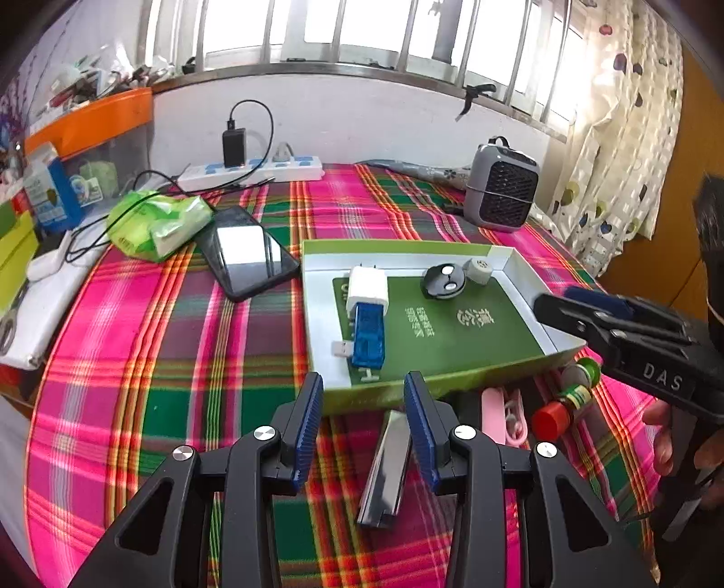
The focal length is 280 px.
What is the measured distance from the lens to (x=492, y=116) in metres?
0.486

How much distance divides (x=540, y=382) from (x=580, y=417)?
0.185ft

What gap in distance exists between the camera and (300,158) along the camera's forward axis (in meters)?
0.451

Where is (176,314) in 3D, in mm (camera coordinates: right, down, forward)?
(-160, 6, 203)

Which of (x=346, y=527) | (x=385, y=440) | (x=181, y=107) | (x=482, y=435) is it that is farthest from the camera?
(x=181, y=107)

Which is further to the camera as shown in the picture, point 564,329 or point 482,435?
point 564,329

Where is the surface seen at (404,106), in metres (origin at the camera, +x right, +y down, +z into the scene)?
(0.090, -0.418, 0.464)

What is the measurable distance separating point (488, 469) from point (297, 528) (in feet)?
0.382

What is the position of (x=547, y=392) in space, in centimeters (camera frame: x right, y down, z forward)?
(16.2, 7.4, 19.5)

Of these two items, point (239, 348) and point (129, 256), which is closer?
point (239, 348)

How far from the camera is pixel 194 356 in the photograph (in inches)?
7.07

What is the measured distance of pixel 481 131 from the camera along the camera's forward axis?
0.513 metres

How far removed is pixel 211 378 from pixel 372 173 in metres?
0.466

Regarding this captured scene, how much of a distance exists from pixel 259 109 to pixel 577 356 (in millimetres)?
648

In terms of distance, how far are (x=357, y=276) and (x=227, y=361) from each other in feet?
0.406

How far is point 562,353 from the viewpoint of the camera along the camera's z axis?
0.182 m

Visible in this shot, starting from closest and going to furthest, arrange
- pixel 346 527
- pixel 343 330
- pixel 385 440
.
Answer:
pixel 346 527 < pixel 385 440 < pixel 343 330

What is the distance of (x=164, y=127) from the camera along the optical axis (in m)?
0.382

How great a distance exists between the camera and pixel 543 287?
0.245m

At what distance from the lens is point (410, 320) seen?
0.753 ft

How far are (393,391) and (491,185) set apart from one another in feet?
1.074

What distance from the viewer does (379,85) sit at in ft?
1.402

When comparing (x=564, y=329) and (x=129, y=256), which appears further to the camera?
(x=129, y=256)
